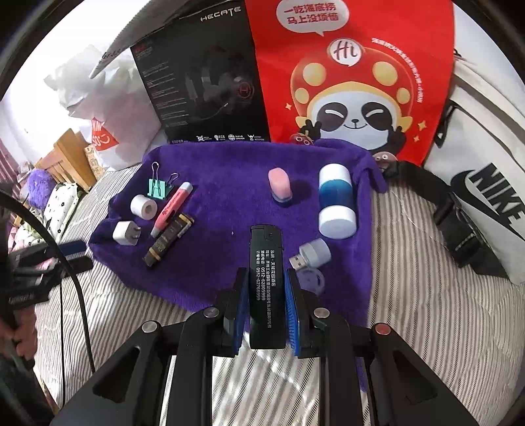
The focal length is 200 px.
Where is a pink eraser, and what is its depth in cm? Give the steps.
Position in the image: (279, 182)
Edge pixels: (275, 168), (284, 201)
Size in pixels = sqrt((284 - 275)^2 + (201 - 168)^2) = 34 px
Actual size ≈ 3.6 cm
Distance from the camera = focal length * actual size / size in pixels = 200 * 3.6 / 34 = 21.2 cm
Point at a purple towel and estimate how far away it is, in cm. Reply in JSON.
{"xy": [230, 199], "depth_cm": 24.4}
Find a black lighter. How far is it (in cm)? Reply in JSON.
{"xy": [266, 286], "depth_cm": 11.2}
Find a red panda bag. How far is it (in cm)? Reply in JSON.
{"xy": [361, 73], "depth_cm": 15.3}
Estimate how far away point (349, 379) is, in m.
0.043
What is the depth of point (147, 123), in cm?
29.8
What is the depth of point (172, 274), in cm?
19.6
